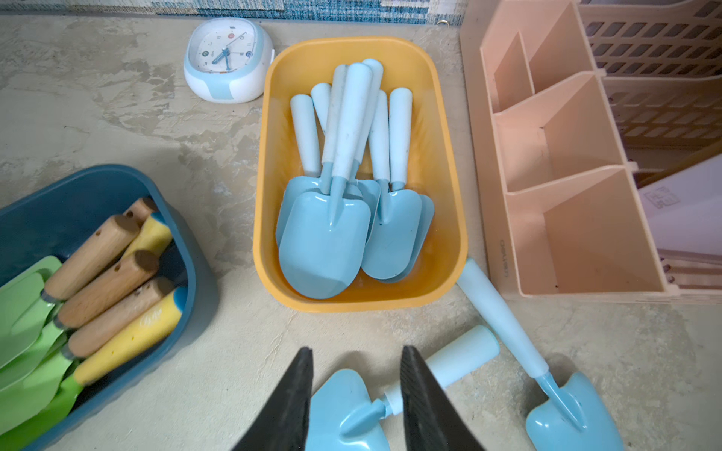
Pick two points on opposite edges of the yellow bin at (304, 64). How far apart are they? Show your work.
Actual span ≈ 16.7 cm
Opposite edges: (257, 180), (455, 168)
Apparent span = sqrt((455 - 257)^2 + (180 - 168)^2) = 198 px
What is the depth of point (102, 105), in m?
0.318
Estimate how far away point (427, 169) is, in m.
0.262
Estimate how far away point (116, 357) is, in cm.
20.8
